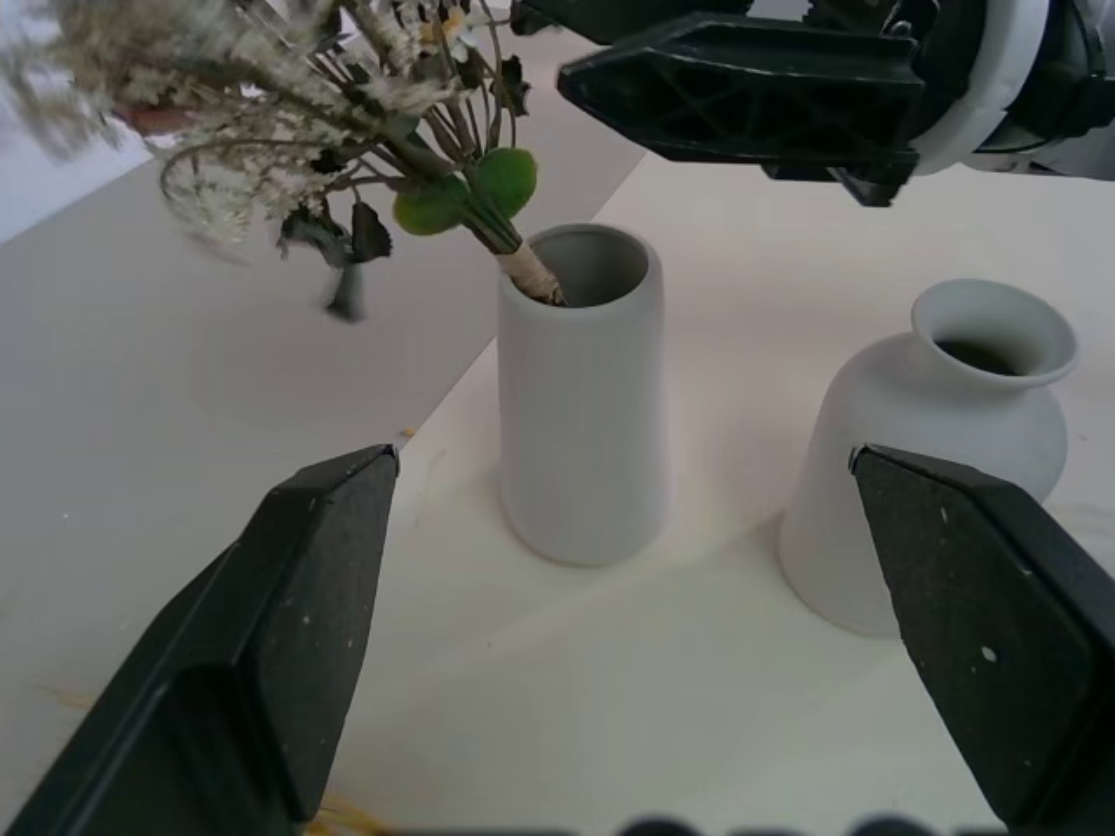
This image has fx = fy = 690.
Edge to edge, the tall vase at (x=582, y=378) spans 0.062 metres.
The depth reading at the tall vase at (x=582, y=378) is 0.230 metres.
